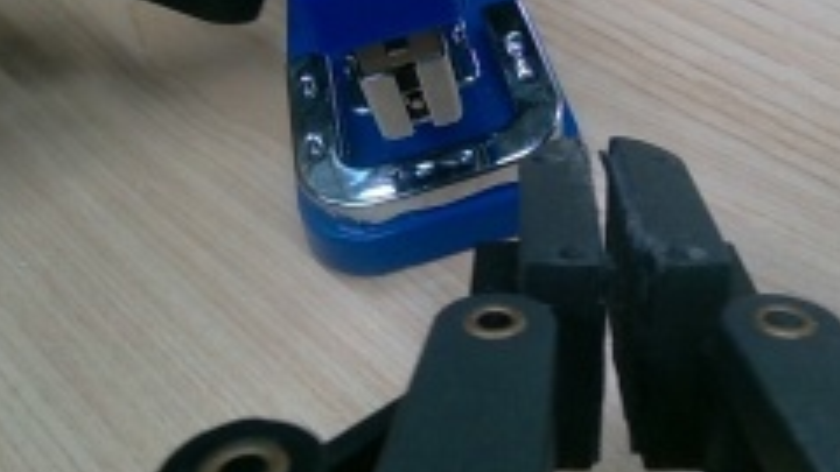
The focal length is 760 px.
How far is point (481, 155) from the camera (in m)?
0.142
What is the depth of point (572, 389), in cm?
7.4
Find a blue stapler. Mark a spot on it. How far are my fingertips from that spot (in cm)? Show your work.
Where the fingertips would meet: at (594, 208), depth ≈ 11.2 cm
Blue stapler: at (425, 92), depth ≈ 12.8 cm
Ahead = object depth - fingertip depth = 12.8 - 11.2 = 1.6 cm
Right of the fingertips ≈ -2.7 cm
Down from the fingertips ≈ -1.8 cm
Distance = sqrt(ahead^2 + right^2 + down^2) = sqrt(1.6^2 + (-2.7)^2 + (-1.8)^2) = 3.6 cm
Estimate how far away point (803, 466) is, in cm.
5.1
